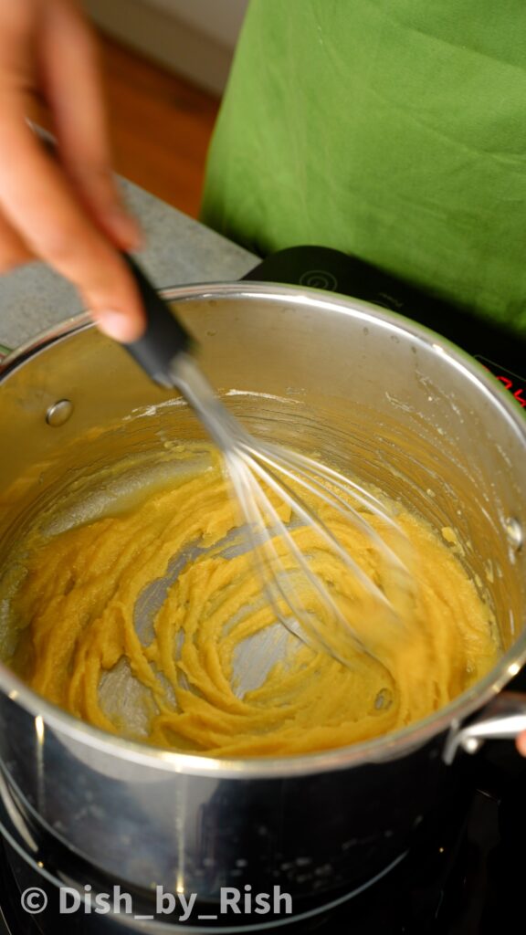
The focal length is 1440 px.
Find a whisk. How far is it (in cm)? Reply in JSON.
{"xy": [289, 508], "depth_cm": 54.4}
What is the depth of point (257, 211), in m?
0.60
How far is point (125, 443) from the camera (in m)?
0.54
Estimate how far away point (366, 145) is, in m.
0.55
